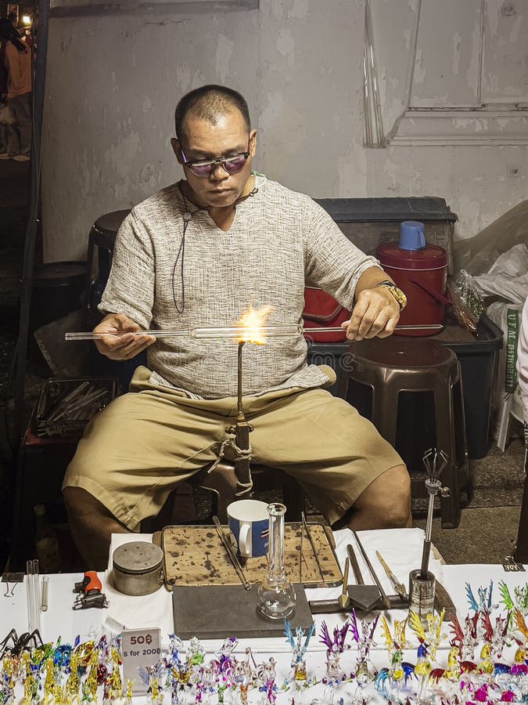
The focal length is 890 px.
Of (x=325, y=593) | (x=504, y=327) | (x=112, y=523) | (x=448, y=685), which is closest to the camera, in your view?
(x=448, y=685)

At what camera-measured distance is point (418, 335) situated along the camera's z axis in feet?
15.5

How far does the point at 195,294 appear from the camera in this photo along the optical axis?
3350 millimetres

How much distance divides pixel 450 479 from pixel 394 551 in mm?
1652

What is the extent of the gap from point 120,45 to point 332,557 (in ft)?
11.1

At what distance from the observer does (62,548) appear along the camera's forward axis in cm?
396

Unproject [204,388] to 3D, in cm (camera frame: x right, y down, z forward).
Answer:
(-23, 14, 339)

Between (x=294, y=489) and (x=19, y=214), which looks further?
(x=19, y=214)

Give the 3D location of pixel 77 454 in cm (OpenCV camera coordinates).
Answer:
(-68, 37, 325)

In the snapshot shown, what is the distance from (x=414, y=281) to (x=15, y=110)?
213 centimetres

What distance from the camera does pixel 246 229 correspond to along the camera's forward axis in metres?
3.36

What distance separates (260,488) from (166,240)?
1.01 metres

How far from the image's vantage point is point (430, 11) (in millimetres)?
4879

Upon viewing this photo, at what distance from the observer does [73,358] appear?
17.5 ft

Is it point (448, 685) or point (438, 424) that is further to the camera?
point (438, 424)

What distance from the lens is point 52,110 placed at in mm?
5051

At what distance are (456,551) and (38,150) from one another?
258 centimetres

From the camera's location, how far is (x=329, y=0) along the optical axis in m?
4.82

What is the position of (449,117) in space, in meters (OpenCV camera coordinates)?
(1.05, -1.33, 5.06)

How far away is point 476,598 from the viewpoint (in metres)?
2.37

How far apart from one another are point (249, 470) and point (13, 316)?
11.5ft

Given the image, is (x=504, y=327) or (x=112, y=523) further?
(x=504, y=327)

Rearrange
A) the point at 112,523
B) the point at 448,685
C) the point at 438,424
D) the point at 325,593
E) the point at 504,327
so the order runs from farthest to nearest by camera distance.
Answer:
1. the point at 504,327
2. the point at 438,424
3. the point at 112,523
4. the point at 325,593
5. the point at 448,685
